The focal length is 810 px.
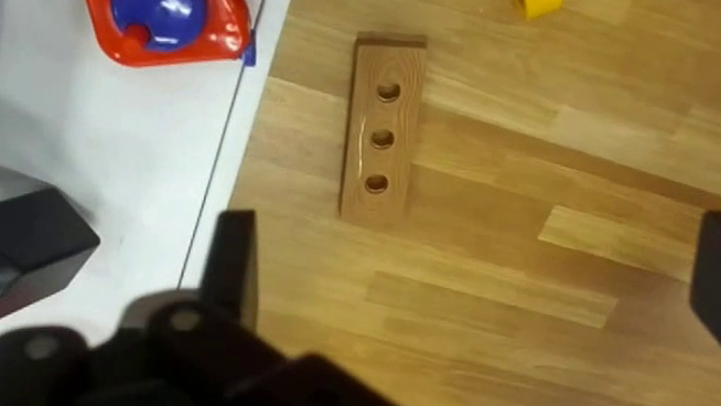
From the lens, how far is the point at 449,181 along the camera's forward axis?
1.687 ft

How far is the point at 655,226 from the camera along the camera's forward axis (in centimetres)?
54.7

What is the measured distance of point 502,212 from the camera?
1.742 feet

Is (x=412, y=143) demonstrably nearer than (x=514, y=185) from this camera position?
Yes

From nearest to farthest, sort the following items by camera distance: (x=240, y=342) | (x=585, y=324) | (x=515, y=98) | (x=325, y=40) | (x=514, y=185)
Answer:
1. (x=240, y=342)
2. (x=325, y=40)
3. (x=515, y=98)
4. (x=514, y=185)
5. (x=585, y=324)

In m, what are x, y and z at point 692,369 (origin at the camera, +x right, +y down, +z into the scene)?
(0.247, 0.123, 0.624)

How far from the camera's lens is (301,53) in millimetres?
460

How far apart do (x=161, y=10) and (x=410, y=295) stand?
12.62 inches

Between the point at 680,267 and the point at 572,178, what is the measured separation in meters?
0.114

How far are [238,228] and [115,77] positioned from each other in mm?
215

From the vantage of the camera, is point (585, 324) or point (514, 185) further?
point (585, 324)

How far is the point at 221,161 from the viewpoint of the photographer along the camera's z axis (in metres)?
0.363

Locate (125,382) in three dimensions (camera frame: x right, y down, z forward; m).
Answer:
(-0.032, 0.024, 0.112)

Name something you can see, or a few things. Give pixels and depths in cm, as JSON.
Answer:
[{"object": "black bottle", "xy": [27, 248], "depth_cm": 32.5}]

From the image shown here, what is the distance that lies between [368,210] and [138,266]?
16.9 cm

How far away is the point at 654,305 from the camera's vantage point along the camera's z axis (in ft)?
1.920

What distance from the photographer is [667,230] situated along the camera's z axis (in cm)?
54.9

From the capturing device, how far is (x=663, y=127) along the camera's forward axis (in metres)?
0.506
